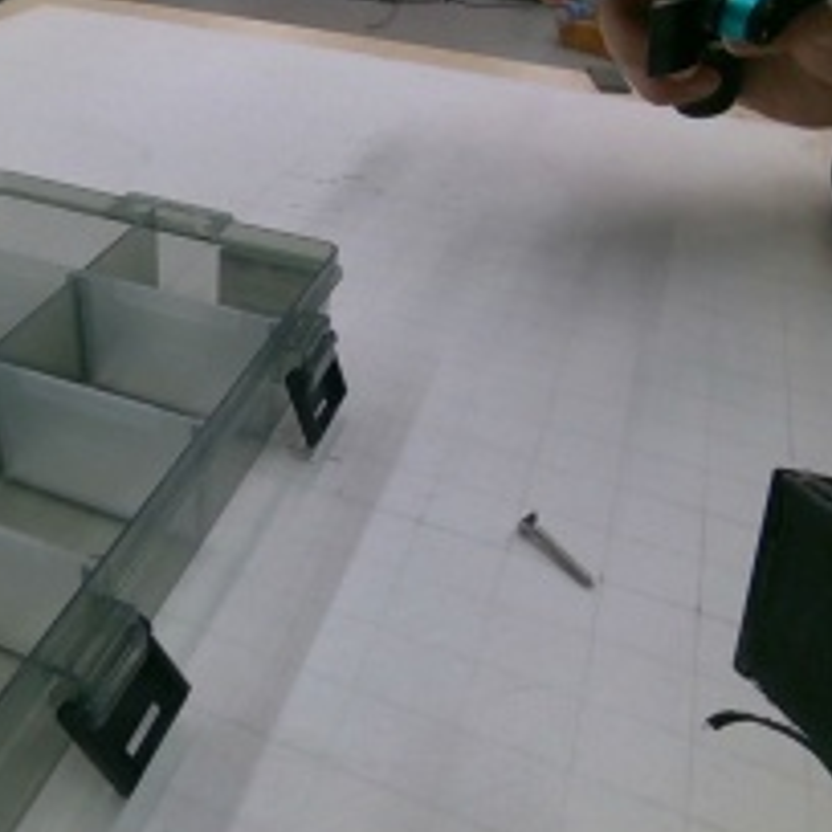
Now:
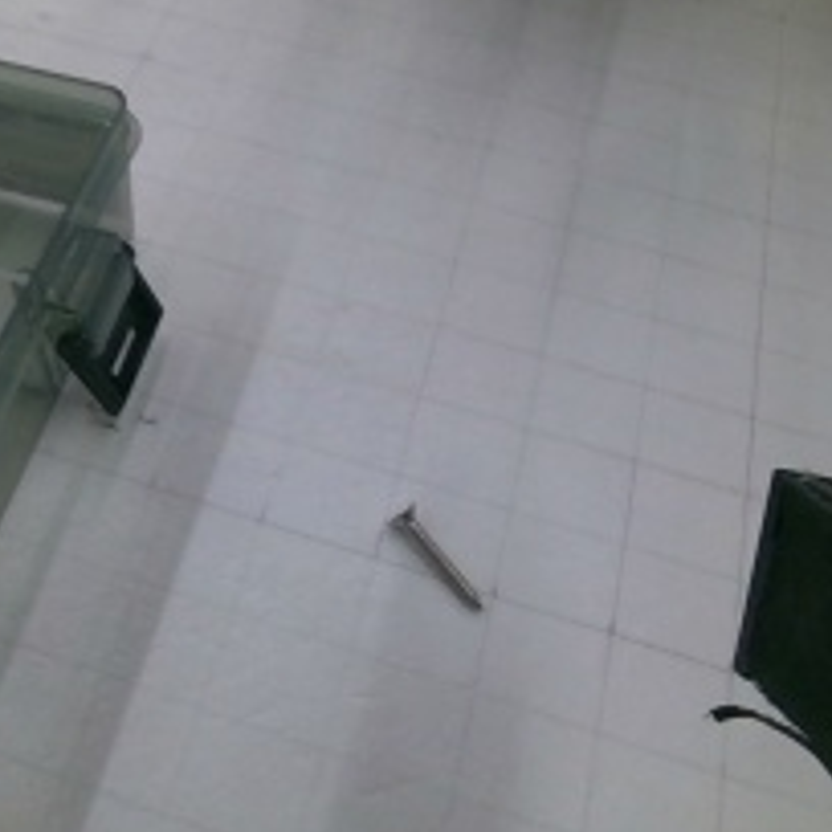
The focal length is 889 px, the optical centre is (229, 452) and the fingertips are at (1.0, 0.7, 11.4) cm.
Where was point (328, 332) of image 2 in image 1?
[463, 420]
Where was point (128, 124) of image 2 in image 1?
[333, 269]
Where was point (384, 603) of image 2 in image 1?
[516, 576]
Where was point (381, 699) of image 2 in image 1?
[517, 634]
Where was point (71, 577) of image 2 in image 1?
[279, 541]
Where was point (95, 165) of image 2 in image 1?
[311, 285]
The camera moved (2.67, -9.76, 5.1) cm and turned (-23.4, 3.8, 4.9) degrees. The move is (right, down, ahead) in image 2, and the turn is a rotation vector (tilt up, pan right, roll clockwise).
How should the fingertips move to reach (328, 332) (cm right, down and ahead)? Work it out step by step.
In image 1: (463, 420)
Lens distortion: small
Without the rotation = (463, 420) rotated by (23.4, -3.8, -4.9) degrees = (402, 12)
Parallax in y = 12 - 332 = -320 px
Pixels from centre = 12 - 452 = -440 px
Depth = (focal length * move down - pixels from centre * move ahead) / parallax = (889 * (-9.76) - (-440) * 5.1) / (-320) = (-8676.64 - (-2244)) / (-320) = -6432.64 / (-320) = 20.1 cm
Right of the camera = (x - centre x) * depth / focal length = (328 - 229) * 20.1 / 889 = 2.2 cm
Down from the camera = (y - centre y) * depth / focal length = (332 - 452) * 20.1 / 889 = -2.7 cm
Offset = (right, down, depth) - fingertips = (2.2, -2.7, 20.1) - (1.0, 0.7, 11.4) = (1.2, -3.4, 8.7) cm
Between the fingers? no
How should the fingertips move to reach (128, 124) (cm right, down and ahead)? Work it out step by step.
In image 1: (333, 269)
Lens distortion: small
Without the rotation = (333, 269) rotated by (23.4, -3.8, -4.9) degrees = (251, -176)
Parallax in y = -176 - 124 = -300 px
Pixels from centre = -176 - 452 = -628 px
Depth = (focal length * move down - pixels from centre * move ahead) / parallax = (889 * (-9.76) - (-628) * 5.1) / (-300) = (-8676.64 - (-3202.8)) / (-300) = -5473.84 / (-300) = 18.2 cm
Right of the camera = (x - centre x) * depth / focal length = (128 - 229) * 18.2 / 889 = -2.1 cm
Down from the camera = (y - centre y) * depth / focal length = (124 - 452) * 18.2 / 889 = -6.7 cm
Offset = (right, down, depth) - fingertips = (-2.1, -6.7, 18.2) - (1.0, 0.7, 11.4) = (-3.1, -7.4, 6.8) cm
Between the fingers? no
